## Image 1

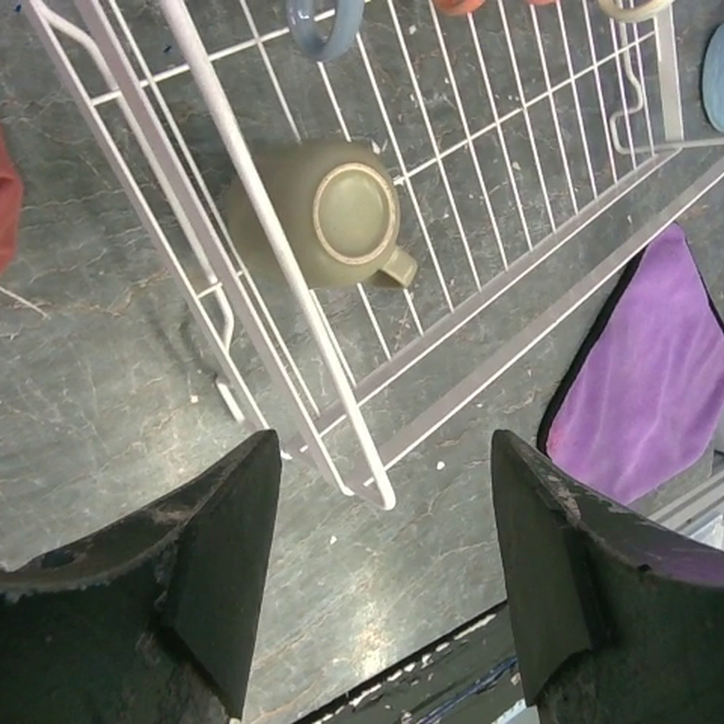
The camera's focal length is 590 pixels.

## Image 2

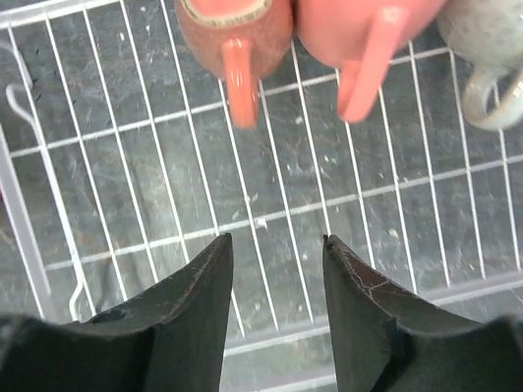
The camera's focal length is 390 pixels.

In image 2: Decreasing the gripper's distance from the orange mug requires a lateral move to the left.
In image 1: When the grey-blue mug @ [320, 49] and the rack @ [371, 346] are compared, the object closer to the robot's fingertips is the grey-blue mug.
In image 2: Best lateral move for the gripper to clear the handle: left.
